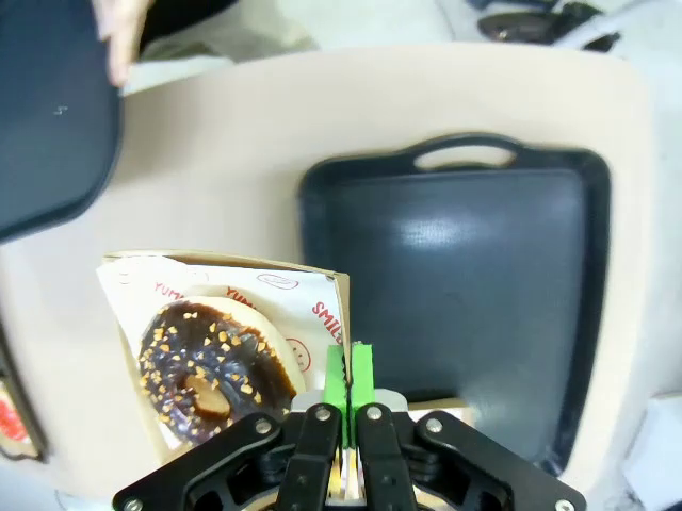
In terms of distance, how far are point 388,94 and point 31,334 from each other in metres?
0.54

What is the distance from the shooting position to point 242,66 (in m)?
0.30

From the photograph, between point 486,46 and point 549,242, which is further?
point 549,242

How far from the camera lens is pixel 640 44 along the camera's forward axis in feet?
2.61

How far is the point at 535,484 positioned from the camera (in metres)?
0.07

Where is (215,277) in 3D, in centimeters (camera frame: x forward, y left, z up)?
(14.2, 5.0, -0.5)

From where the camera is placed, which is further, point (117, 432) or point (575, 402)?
point (117, 432)

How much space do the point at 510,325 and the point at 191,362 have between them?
308 mm

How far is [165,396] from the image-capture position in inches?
6.01

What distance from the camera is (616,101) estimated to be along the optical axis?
0.29m

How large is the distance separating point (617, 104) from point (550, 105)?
0.274 ft

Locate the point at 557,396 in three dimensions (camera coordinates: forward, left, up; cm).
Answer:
(37.3, -23.8, -14.9)

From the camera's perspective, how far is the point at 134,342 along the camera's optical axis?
6.00 inches

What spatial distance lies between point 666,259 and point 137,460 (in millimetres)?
1551

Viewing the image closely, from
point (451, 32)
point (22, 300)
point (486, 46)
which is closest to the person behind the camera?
point (486, 46)

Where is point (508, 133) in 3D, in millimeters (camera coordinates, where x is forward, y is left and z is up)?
(311, -145, 117)

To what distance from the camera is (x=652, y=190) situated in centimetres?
31.3

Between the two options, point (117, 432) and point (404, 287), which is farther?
point (117, 432)

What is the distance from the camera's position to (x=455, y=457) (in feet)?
0.29

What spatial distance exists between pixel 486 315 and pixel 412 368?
8.9cm

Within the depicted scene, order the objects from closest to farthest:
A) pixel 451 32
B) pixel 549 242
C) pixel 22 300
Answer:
1. pixel 549 242
2. pixel 22 300
3. pixel 451 32

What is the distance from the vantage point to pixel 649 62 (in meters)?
0.81

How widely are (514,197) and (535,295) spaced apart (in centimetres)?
9.8
